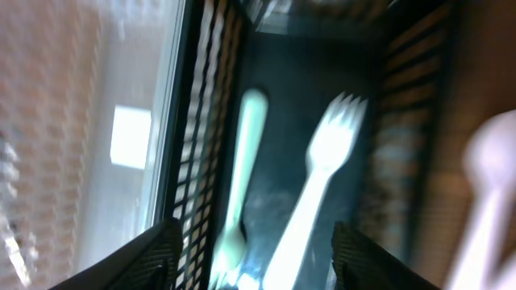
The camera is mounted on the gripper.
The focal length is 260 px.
Question for the scene: gripper goes 7 cm ahead in its facing direction — is the white plastic fork located at (334, 139) still beyond it? -> Yes
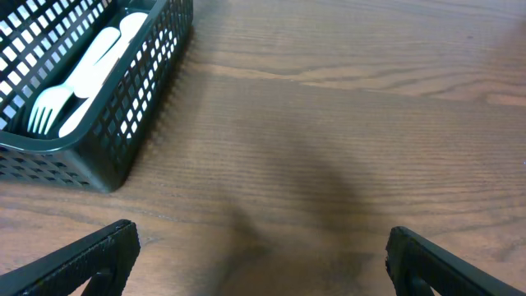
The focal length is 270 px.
Question for the scene: gripper goes 38 cm ahead in its facing direction — is the white plastic fork located at (52, 99) still beyond it? -> No
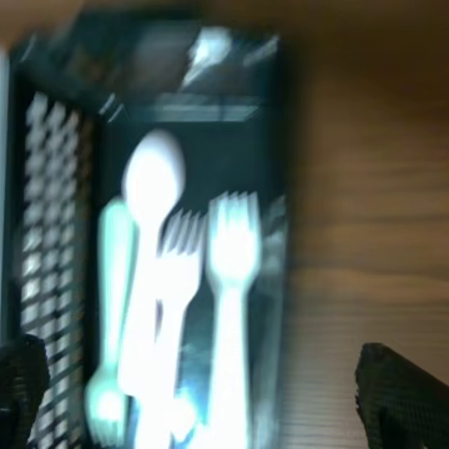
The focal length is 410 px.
Question for the scene: gripper goes 7.5 cm ahead in its facing direction — is the white plastic fork located at (235, 222) still beyond it? -> Yes
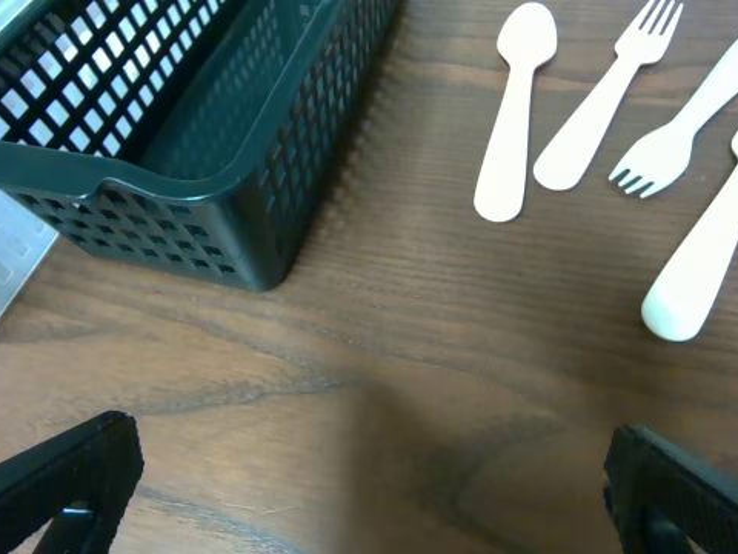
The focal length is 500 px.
Question for the scene: gripper goes 5 cm ahead in its facing direction — is the white plastic fork located at (678, 300) still beyond it? -> Yes
